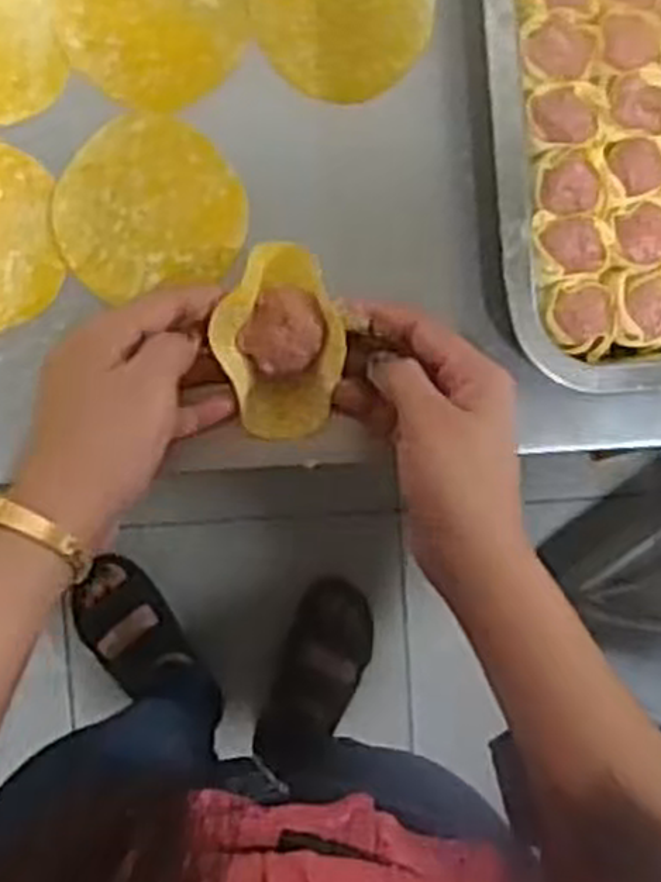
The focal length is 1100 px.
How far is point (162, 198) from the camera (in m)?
0.491
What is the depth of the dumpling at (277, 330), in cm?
48.8
